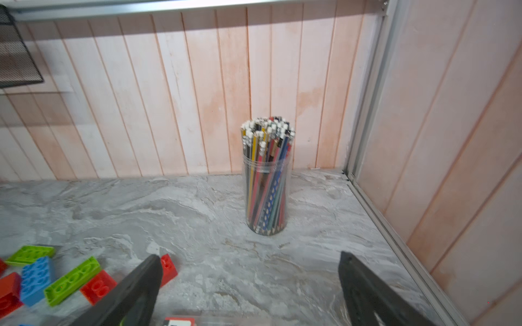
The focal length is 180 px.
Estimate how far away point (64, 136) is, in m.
0.52
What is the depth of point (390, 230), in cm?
39.4
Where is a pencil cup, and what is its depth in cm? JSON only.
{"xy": [267, 181], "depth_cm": 28.8}
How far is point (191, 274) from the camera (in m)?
0.29
